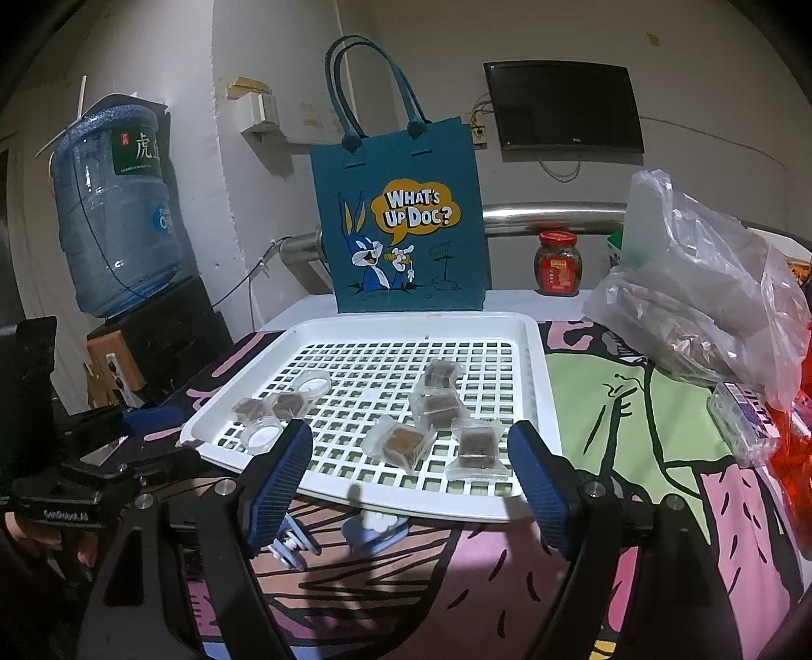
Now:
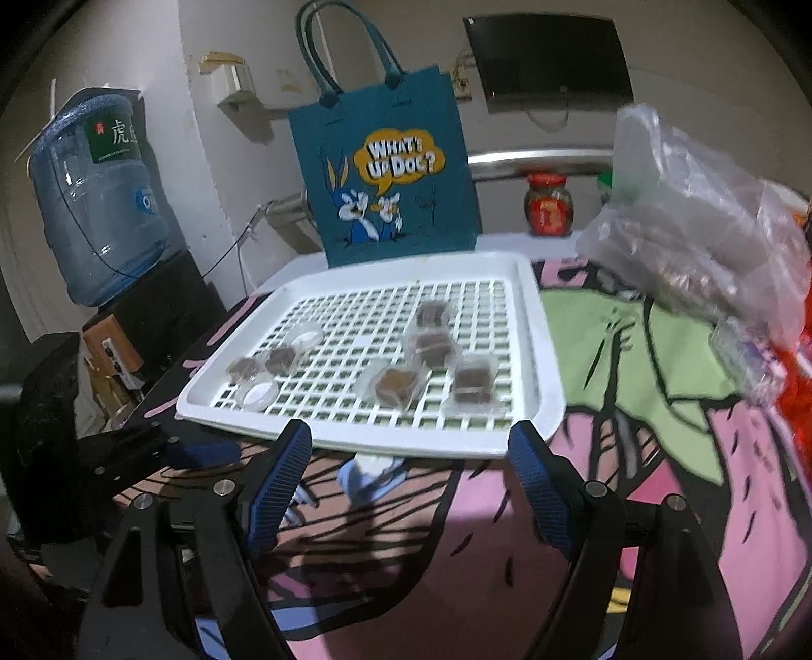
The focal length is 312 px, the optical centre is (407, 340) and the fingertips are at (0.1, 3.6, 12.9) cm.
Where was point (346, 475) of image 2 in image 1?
[350, 528]
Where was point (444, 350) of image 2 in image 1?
[451, 413]
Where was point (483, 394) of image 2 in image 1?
[488, 459]
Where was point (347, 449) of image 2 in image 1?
[352, 504]
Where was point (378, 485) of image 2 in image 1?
[381, 539]
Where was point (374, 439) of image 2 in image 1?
[379, 496]
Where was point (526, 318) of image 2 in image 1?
[531, 381]
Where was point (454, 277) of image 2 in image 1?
[462, 336]
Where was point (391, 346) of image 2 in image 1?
[398, 403]
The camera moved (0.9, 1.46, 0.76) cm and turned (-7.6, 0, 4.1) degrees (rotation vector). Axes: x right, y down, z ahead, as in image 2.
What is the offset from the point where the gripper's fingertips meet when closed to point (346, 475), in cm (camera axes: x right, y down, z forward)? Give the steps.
In image 1: (350, 528)
Lens distortion: too large to triangulate
Estimated depth ~ 16.4 cm
Right of the camera ~ -3.5 cm
Down from the camera ~ 7.7 cm
From the fingertips = (right, down, depth) - fingertips = (-3.5, 7.7, 16.4) - (0.1, 3.6, 12.9) = (-3.6, 4.1, 3.5) cm
Would the fingertips close on that exact spot? no
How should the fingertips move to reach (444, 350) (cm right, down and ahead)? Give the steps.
In image 1: (451, 413)
Lens distortion: too large to triangulate
Estimated depth ~ 22.8 cm
Right of the camera = (x - centre x) * depth / focal length = (444 - 407) * 22.8 / 312 = 2.7 cm
Down from the camera = (y - centre y) * depth / focal length = (350 - 340) * 22.8 / 312 = 0.7 cm
From the fingertips = (right, down, depth) - fingertips = (2.7, 0.7, 22.8) - (0.1, 3.6, 12.9) = (2.6, -2.9, 9.9) cm
Would the fingertips close on that exact spot? no
